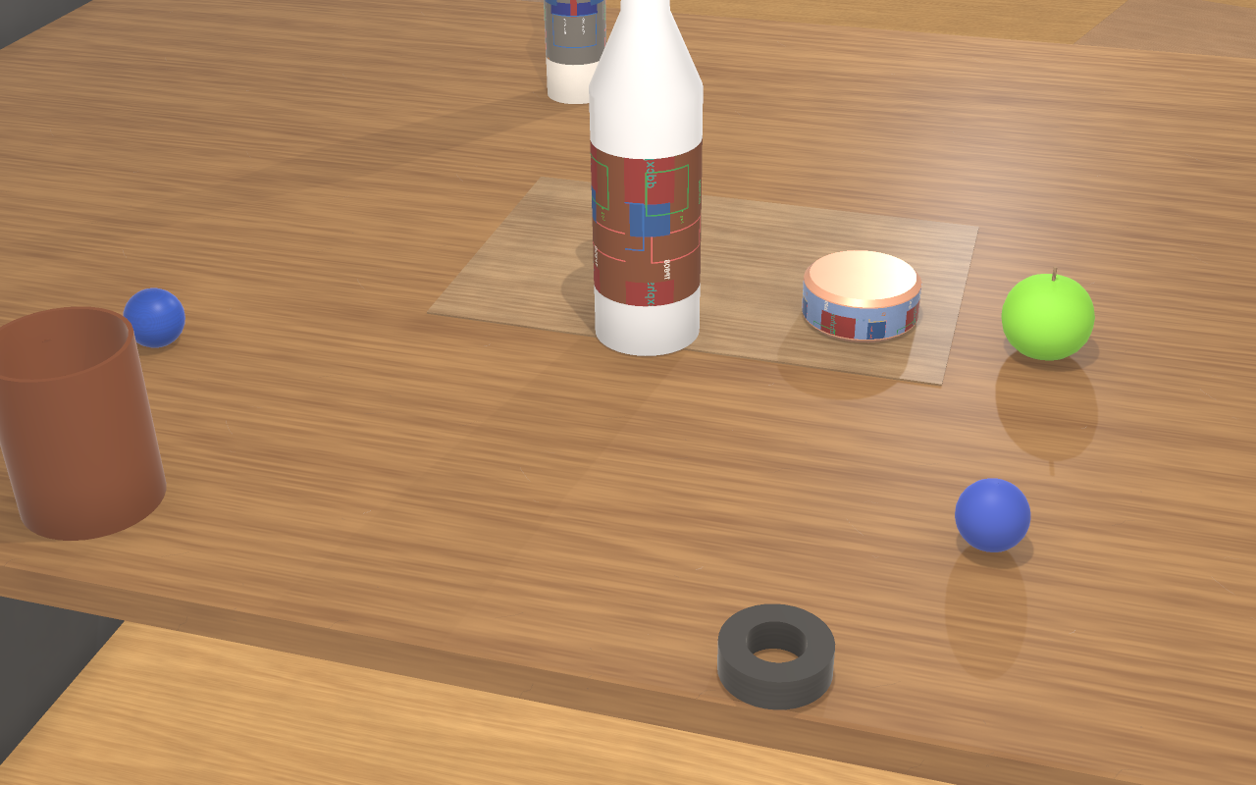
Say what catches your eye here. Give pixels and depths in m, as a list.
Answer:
- can (861, 296): 1.065 m
- mug (78, 424): 0.858 m

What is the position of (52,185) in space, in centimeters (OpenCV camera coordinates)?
(-50.9, -18.3, 133.2)

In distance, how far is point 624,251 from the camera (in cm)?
102.8

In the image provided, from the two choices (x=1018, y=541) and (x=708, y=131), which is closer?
(x=1018, y=541)

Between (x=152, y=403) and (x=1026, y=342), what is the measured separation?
1.966 ft

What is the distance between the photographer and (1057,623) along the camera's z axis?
824mm

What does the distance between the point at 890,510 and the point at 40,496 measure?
50.3 cm

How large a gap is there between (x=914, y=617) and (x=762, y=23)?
3.313 ft

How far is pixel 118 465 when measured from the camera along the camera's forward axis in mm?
885

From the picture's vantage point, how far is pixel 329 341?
3.587ft

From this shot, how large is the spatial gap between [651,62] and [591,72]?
1.698 feet

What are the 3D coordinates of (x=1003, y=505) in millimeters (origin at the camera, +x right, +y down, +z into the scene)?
(212, 64, 851)

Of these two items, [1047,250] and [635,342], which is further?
[1047,250]

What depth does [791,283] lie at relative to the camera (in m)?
1.158

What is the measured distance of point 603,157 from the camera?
3.285 feet

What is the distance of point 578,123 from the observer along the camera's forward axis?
1441 millimetres

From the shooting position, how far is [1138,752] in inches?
29.22

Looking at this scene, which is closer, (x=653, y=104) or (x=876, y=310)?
(x=653, y=104)
